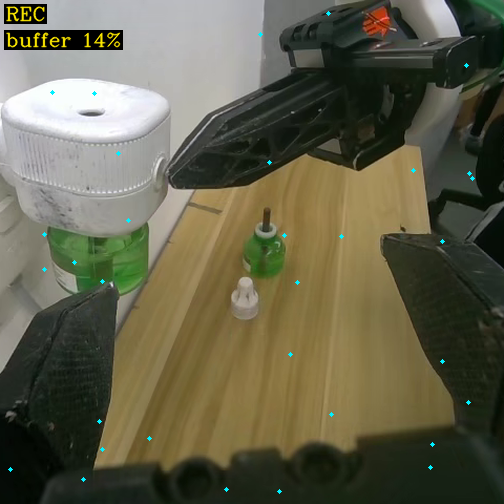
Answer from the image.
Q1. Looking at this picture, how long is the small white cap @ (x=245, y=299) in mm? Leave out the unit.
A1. 40

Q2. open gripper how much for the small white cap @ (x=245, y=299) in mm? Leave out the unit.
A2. 26

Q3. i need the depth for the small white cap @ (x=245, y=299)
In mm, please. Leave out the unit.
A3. 387

